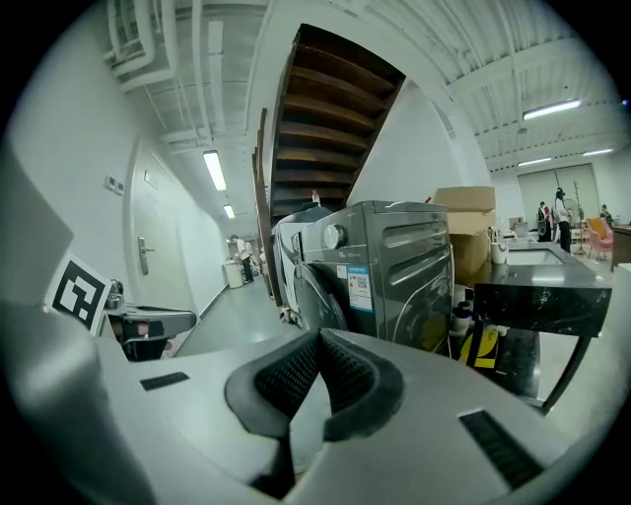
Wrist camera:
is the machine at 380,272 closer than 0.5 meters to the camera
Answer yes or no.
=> Yes.
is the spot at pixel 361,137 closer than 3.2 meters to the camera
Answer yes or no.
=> Yes.
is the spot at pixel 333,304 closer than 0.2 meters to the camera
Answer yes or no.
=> No.
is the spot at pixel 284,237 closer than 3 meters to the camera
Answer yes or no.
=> Yes.
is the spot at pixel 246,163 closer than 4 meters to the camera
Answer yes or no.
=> Yes.
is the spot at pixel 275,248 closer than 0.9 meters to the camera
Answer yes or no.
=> No.
